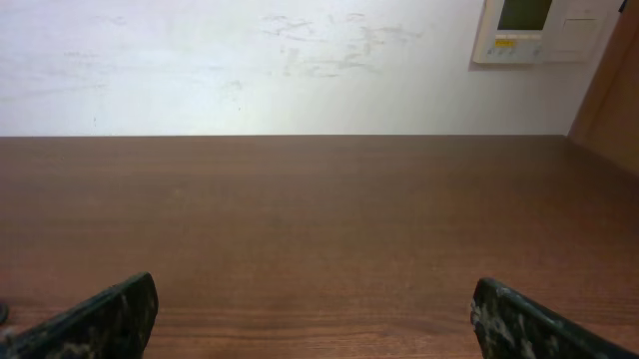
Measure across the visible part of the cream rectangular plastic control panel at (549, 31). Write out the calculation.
True span ≈ 21.0 cm
Endpoints: (479, 31), (598, 31)
Span in the image = 598 - 479 = 119 px
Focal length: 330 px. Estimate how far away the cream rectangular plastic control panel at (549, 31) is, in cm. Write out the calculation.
Depth = focal length × true span / span in the image = 330 × 21.0 / 119 = 58.2 cm
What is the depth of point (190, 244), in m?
0.357
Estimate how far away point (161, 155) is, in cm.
54.5
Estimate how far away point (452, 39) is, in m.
0.550
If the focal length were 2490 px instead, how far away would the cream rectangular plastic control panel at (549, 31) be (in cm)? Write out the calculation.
Depth = focal length × true span / span in the image = 2490 × 21.0 / 119 = 439.4 cm
